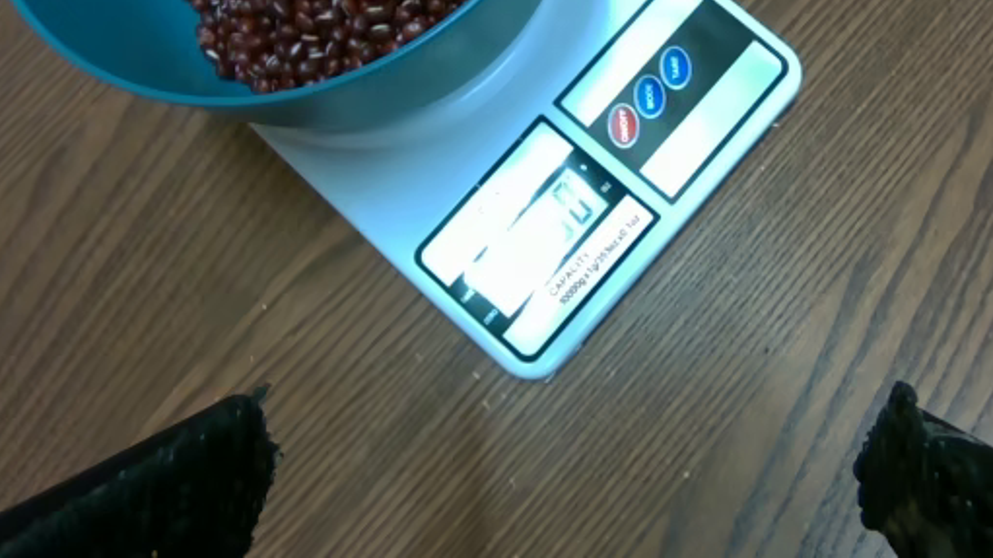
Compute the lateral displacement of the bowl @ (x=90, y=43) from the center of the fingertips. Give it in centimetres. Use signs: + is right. -12.9
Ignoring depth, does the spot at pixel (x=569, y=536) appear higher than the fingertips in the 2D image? no
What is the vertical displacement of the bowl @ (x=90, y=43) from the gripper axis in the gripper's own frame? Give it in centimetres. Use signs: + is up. 3.9
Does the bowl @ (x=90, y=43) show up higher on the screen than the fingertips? yes
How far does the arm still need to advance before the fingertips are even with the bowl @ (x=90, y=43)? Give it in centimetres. 9.7
